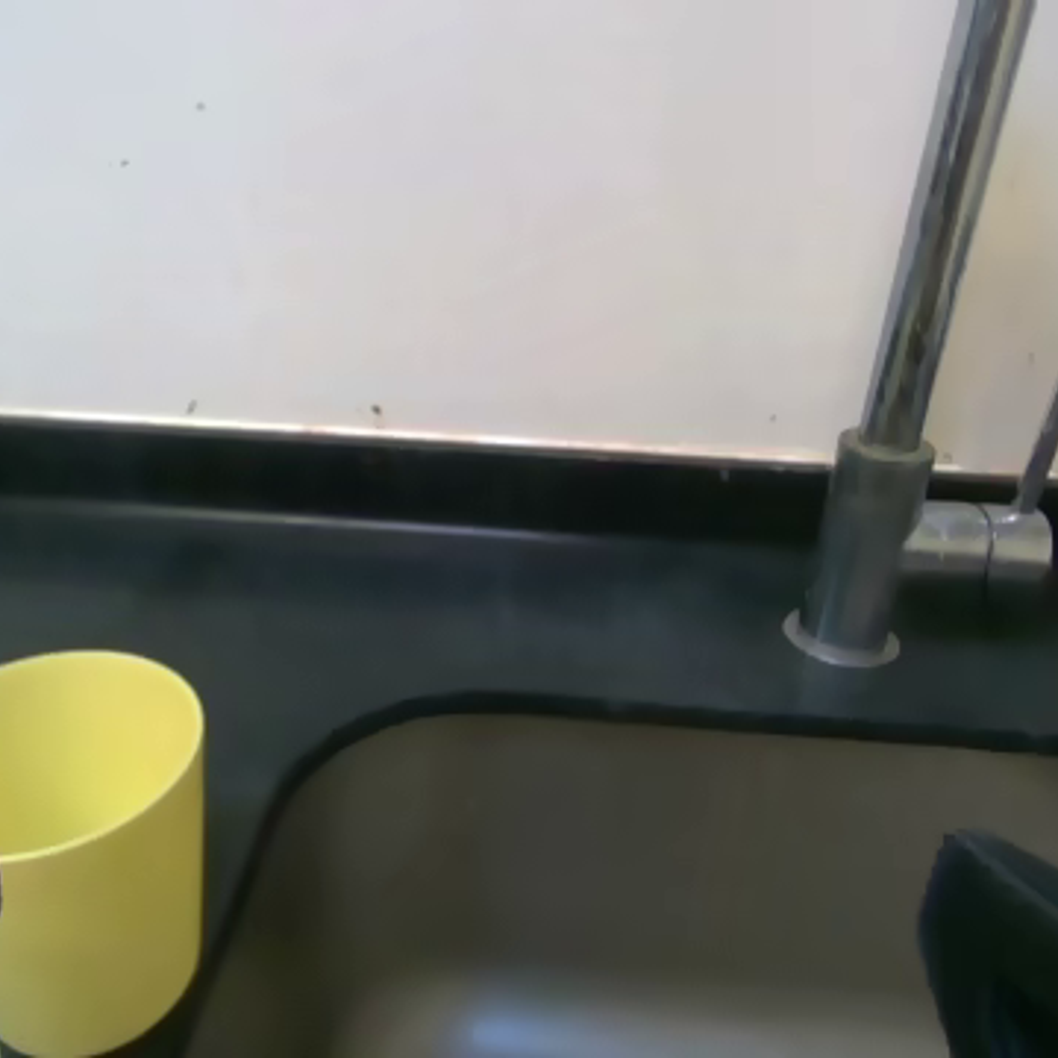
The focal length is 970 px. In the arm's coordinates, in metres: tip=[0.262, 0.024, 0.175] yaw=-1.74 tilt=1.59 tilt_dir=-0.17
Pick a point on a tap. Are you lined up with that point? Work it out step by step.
Tap: at (915, 386)
Going straight down, the gripper lands: below the image
Error right in the image ≈ 0.162 m
Error up in the image ≈ 0.274 m
Image right, in the arm's axes = (cos(yaw), sin(yaw)) = (cos(-1.74), sin(-1.74)) = (-0.168, -0.986)
Image up, in the arm's axes = (-sin(yaw), cos(yaw)) = (0.986, -0.168)
Move = error right * image right + error up * image up = 0.162 * (-0.168, -0.986) + 0.274 * (0.986, -0.168) = (0.243, -0.206) m
Target = tip + move = (0.262, 0.024) + (0.243, -0.206) = (0.505, -0.182) m
Distance to move = sqrt(0.243^2 + (-0.206)^2) = 0.319 m
Lined up (within 0.02 m)? 0.319 >= 0.02, so no
